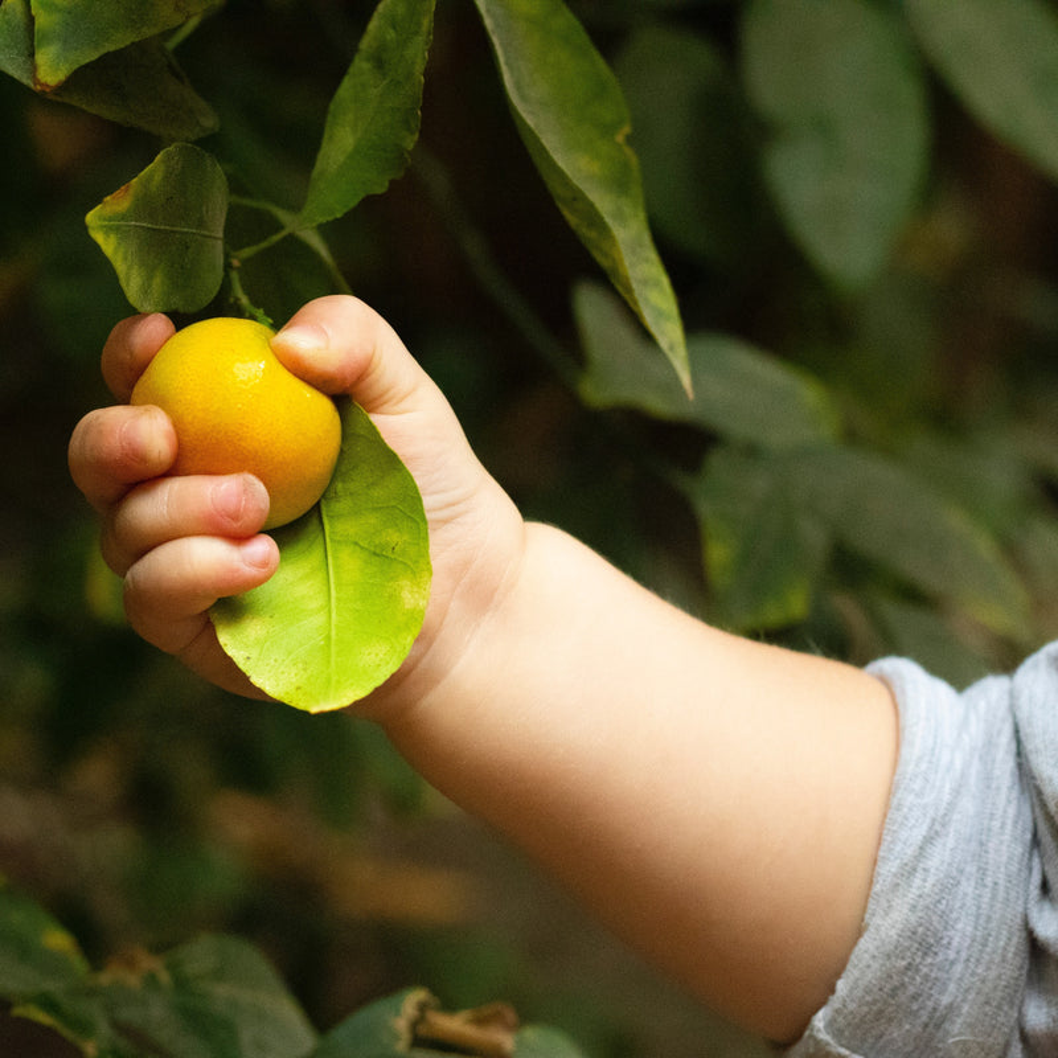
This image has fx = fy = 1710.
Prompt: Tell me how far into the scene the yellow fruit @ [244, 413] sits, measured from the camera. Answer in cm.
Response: The camera is separated from the yellow fruit @ [244, 413] by 25.7 centimeters.

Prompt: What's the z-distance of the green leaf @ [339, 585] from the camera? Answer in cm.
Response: Measured from the camera, the green leaf @ [339, 585] is 25.1 centimeters away.

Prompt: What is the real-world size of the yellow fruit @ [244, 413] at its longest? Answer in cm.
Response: The real-world length of the yellow fruit @ [244, 413] comes to approximately 3.2 centimeters.

